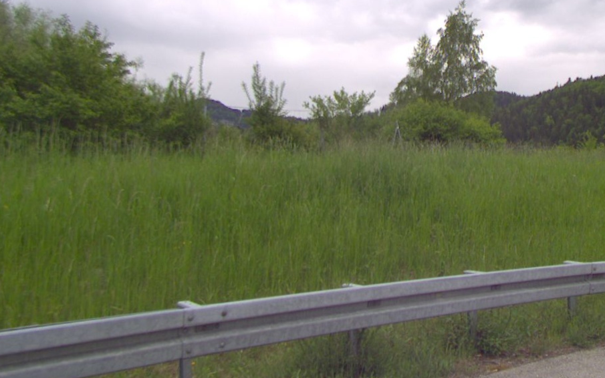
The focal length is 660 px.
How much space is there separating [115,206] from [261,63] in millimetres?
10609

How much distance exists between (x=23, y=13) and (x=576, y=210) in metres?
11.8

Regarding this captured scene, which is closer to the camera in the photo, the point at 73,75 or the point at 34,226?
the point at 34,226

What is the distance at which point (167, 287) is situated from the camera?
21.7ft

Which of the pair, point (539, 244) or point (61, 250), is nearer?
point (61, 250)

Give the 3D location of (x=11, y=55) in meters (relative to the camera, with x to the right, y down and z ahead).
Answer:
(-5.37, -2.41, 13.25)

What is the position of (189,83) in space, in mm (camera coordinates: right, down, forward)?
(-2597, -2408, 16091)

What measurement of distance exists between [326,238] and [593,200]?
20.3 ft

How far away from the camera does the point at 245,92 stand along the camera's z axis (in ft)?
54.5

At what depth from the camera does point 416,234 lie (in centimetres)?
886

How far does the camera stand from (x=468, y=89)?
143 ft

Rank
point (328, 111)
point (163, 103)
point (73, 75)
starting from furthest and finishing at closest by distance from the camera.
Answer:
1. point (328, 111)
2. point (163, 103)
3. point (73, 75)

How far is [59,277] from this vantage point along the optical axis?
6.53 m

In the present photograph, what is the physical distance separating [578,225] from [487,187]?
1.66m

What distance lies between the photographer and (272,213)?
8140 mm

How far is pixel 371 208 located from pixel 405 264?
4.30ft

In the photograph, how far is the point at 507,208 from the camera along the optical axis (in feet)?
33.2

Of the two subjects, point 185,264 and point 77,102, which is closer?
point 185,264

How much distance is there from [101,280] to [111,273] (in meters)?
0.36

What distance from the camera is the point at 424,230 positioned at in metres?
8.95

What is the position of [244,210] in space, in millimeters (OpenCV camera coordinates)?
(-700, 251, 8449)

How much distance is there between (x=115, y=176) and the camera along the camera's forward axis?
8.70 metres

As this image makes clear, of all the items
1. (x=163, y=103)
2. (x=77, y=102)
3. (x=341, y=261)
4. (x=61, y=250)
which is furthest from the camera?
(x=163, y=103)
